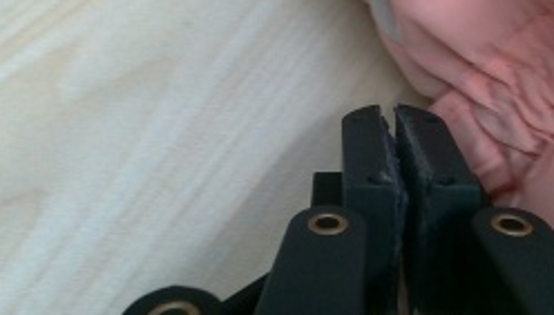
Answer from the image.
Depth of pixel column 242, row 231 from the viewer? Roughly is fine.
11 centimetres
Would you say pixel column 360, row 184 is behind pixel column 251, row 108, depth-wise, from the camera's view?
no
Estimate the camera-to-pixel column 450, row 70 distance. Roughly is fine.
9 centimetres
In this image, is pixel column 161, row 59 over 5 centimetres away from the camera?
yes
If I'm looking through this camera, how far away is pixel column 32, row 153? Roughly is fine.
12 centimetres
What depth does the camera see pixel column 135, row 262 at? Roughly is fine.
11 centimetres
